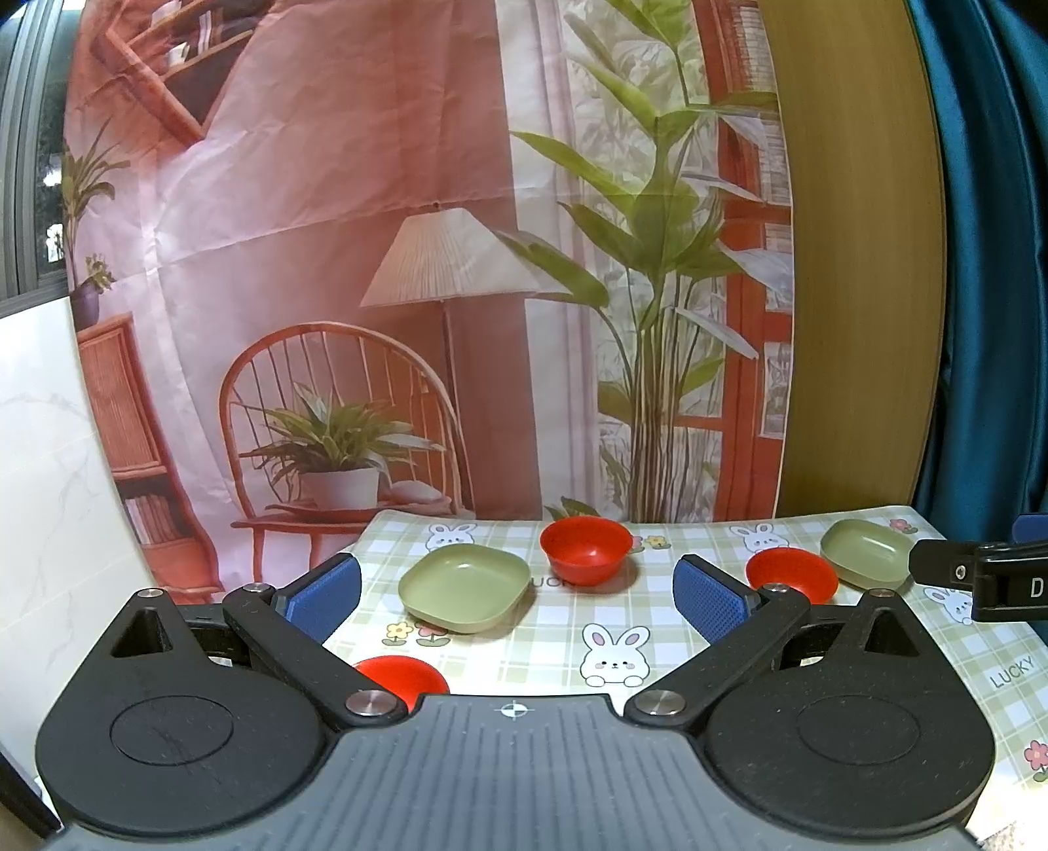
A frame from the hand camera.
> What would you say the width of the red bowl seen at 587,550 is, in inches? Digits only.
4.4
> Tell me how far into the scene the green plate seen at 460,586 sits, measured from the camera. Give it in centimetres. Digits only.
60.5
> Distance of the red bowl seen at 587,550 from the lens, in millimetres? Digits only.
663
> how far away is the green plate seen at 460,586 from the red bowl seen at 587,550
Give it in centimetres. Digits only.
18.4
